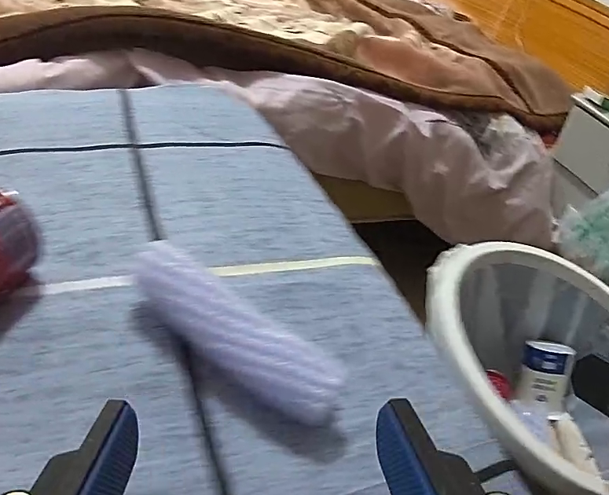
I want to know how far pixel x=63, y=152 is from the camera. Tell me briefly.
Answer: Close to 336 millimetres.
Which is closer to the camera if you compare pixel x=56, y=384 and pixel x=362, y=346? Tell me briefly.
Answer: Should be pixel x=56, y=384.
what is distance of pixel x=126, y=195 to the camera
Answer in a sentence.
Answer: The camera is 308 millimetres from pixel x=126, y=195.
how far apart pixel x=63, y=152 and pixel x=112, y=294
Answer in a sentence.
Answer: That's roughly 164 millimetres.
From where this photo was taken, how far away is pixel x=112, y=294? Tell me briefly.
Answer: Depth: 237 millimetres.
